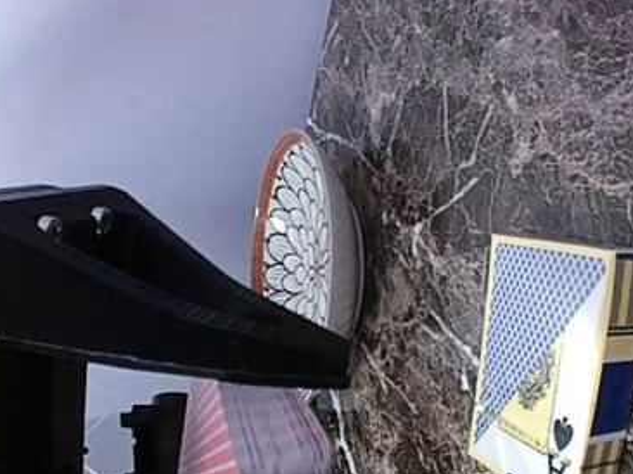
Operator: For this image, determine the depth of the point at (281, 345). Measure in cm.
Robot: 10.4
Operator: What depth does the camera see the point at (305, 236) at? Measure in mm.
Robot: 465
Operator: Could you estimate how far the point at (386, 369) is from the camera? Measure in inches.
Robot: 13.6
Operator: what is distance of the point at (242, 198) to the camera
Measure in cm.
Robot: 57.7
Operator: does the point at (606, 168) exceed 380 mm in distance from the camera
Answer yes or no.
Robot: No
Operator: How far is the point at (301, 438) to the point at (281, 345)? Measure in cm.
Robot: 2.2
